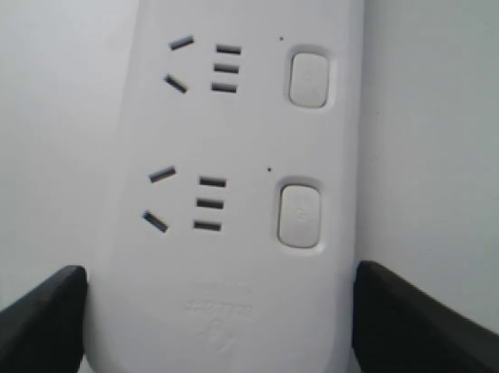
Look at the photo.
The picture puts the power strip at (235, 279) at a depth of 5 inches.
